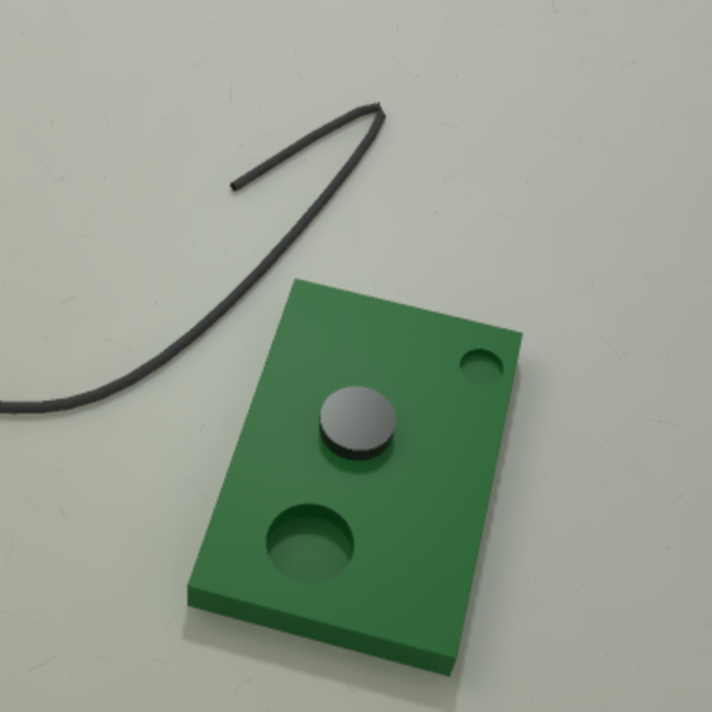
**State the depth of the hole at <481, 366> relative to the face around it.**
approx. 0.2 inches

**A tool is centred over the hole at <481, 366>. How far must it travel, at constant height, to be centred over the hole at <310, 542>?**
approx. 5.1 inches

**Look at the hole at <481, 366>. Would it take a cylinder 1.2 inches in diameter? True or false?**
false

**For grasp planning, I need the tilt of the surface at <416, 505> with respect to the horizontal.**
approx. 0 degrees

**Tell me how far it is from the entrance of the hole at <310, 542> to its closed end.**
approx. 0.5 inches

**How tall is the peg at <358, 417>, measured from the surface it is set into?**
approx. 0.4 inches

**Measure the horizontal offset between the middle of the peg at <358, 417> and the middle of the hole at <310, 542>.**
approx. 2.5 inches

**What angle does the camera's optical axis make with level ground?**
approx. 54 degrees

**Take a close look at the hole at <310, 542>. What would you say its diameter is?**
approx. 1.5 inches

